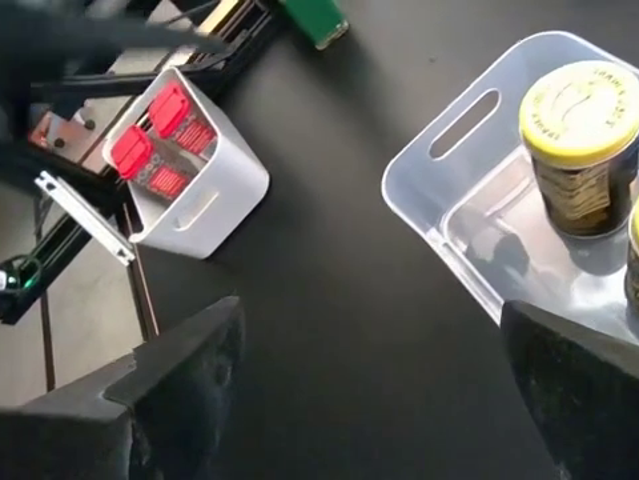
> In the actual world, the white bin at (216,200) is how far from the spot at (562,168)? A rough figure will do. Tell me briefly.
It's about 291 mm.
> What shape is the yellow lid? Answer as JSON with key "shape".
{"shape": "round"}
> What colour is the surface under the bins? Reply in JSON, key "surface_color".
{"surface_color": "black"}
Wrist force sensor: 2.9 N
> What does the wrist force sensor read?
It reads 2.9 N
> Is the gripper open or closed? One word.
Open
